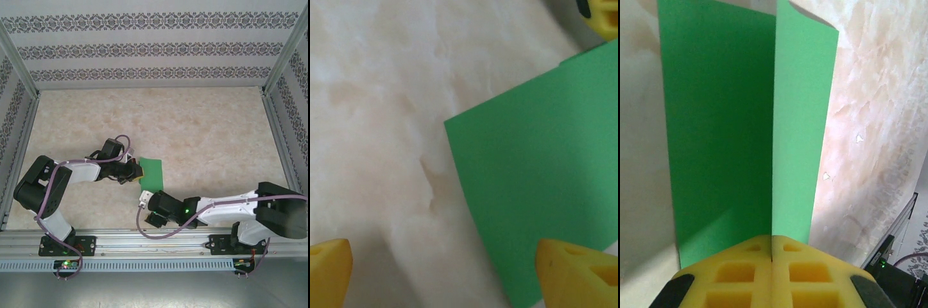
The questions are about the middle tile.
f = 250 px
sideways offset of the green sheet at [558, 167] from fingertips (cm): 5 right
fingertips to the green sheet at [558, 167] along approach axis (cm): 3
